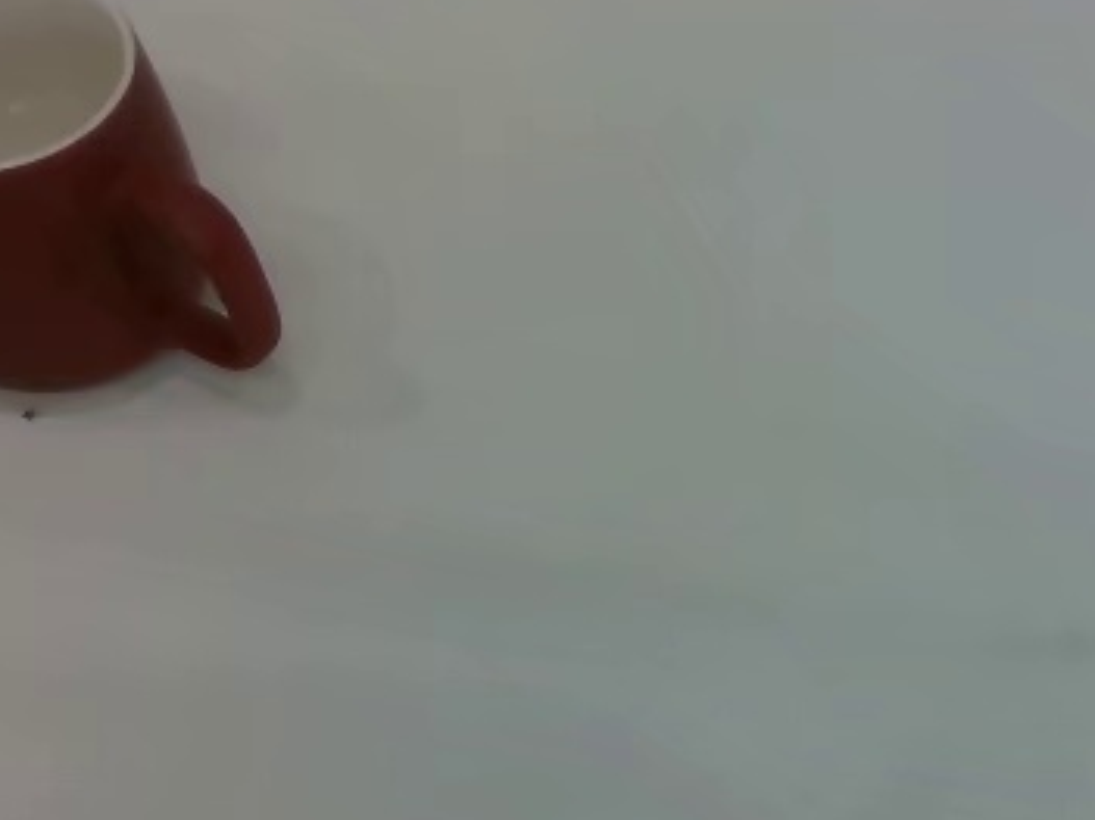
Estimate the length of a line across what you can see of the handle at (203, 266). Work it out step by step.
Physical size ≈ 5.5 cm
Edges: (174, 179), (237, 368)
Size in pixels = √((237 − 174)² + (368 − 179)²) = 199 px
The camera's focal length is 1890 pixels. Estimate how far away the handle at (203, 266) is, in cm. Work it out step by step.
Depth = focal length × physical size / size in pixels = 1890 × 5.5 / 199 = 52.2 cm
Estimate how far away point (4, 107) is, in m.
0.54
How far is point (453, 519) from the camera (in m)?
0.54
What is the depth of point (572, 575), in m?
0.54
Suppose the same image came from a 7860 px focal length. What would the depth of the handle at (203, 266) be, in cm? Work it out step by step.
Depth = focal length × physical size / size in pixels = 7860 × 5.5 / 199 = 217.2 cm
